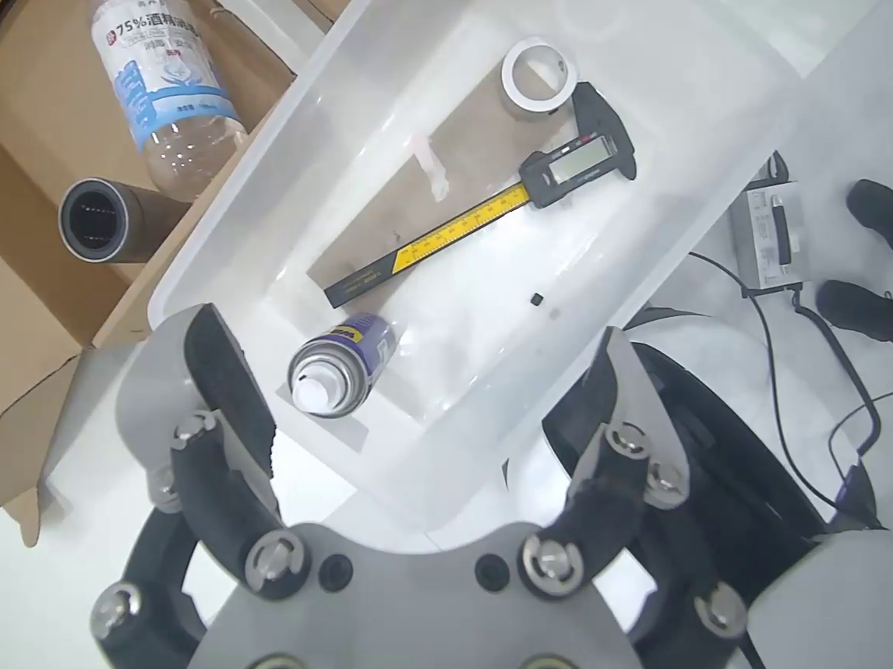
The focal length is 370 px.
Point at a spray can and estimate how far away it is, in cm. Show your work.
Position in the image: (339, 369)
Opposite edges: (324, 333), (363, 402)
Apparent span = √((363 − 324)² + (402 − 333)²) = 79 px
Actual span ≈ 4.1 cm
Distance from the camera = focal length × actual span ÷ apparent span = 370 × 4.1 ÷ 79 = 19.2 cm
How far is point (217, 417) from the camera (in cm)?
8.5
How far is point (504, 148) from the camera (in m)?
0.258
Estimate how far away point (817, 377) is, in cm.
26.4
